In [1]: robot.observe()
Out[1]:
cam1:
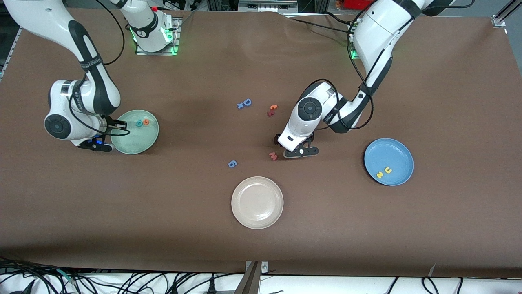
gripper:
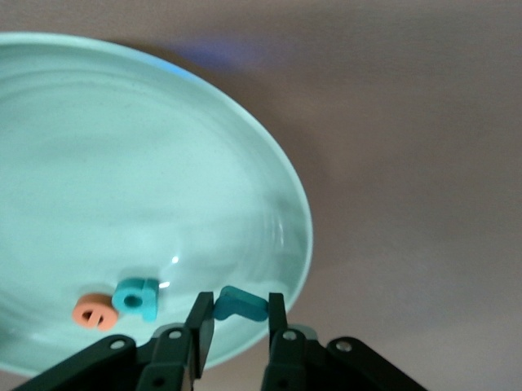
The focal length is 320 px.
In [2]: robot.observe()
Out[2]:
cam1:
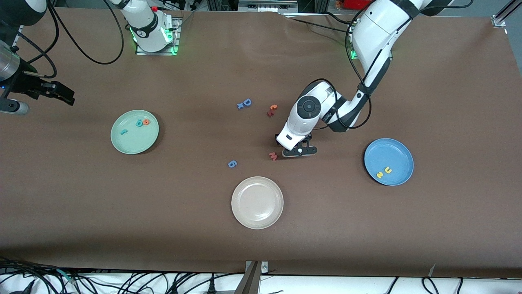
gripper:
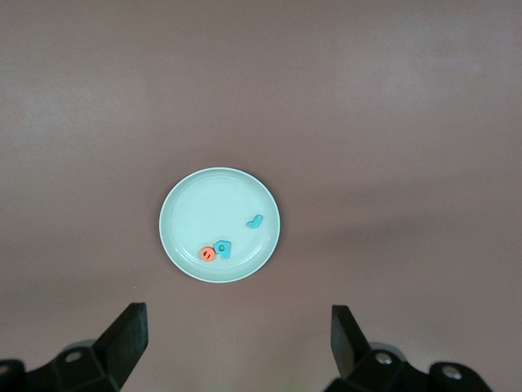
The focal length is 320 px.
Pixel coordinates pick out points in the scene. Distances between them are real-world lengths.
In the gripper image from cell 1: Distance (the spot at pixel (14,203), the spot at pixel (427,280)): 9.9 inches
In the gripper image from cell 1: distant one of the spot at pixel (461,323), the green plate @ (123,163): The spot at pixel (461,323)
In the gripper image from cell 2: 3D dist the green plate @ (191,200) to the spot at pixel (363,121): 12.7 inches
